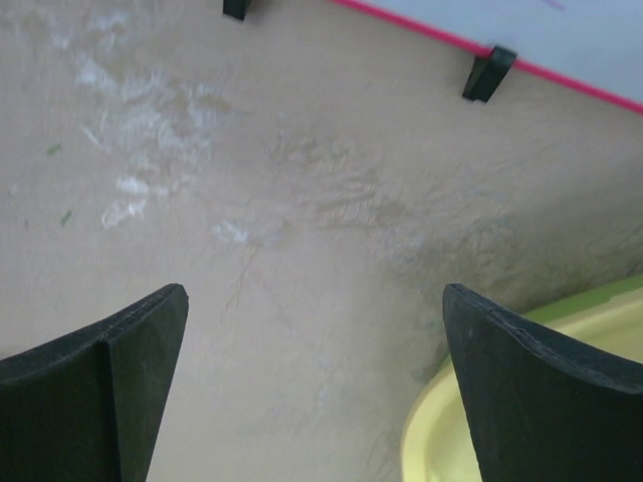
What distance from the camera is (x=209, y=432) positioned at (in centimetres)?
31.6

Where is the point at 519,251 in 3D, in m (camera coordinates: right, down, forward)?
(0.134, 0.007, 0.294)

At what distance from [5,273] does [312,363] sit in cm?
22.1

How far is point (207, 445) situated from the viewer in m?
0.318

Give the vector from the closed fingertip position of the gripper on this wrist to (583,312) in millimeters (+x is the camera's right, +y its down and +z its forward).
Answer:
(136, 19, 72)

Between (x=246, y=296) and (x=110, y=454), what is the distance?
0.673 feet

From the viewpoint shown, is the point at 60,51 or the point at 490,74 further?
the point at 60,51

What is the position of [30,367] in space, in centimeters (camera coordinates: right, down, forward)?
(-5.3, 2.3, 7.8)

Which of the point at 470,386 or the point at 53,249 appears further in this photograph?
the point at 53,249

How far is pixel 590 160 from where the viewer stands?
28.6 cm

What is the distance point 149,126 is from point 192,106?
31 millimetres

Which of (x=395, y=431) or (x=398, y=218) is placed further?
(x=395, y=431)

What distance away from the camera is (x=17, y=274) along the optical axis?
29.5 cm

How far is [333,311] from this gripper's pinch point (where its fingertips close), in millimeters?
155

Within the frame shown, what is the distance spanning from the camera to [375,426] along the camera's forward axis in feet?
1.025

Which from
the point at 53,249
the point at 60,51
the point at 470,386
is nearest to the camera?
the point at 470,386

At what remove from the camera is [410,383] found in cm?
30.7

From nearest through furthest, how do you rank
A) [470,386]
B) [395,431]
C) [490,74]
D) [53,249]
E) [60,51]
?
[470,386]
[490,74]
[60,51]
[53,249]
[395,431]

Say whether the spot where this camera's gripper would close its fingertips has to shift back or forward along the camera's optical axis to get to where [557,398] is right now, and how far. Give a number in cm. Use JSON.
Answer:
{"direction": "back", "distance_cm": 7.0}

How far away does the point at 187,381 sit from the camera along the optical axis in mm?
309

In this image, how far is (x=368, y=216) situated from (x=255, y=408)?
0.525 ft

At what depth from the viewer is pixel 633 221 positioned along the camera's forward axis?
0.292 metres

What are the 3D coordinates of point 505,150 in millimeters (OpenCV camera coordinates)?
(120, -59, 284)

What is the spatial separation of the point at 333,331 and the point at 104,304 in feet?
0.522

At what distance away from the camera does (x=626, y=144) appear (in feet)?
0.932

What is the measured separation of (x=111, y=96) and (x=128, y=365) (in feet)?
0.752

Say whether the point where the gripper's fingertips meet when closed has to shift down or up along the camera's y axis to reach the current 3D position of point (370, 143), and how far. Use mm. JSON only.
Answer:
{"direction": "up", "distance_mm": 81}
